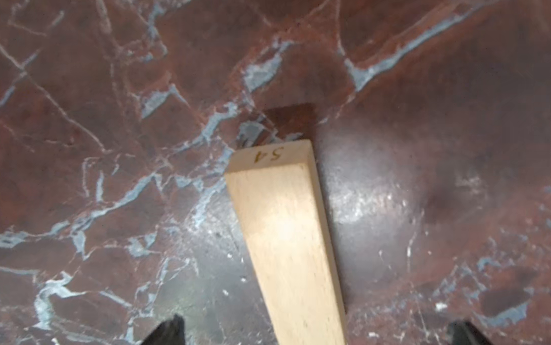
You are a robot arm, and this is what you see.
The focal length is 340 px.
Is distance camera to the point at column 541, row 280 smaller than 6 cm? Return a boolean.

False

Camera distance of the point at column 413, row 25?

Roughly 8.3 cm from the viewpoint.

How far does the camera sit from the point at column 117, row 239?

I'd say 14.1 cm.

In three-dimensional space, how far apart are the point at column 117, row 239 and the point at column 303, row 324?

The distance is about 7.6 cm.

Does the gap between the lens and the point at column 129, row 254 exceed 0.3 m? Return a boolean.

False

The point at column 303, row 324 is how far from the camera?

Its depth is about 12.4 cm.

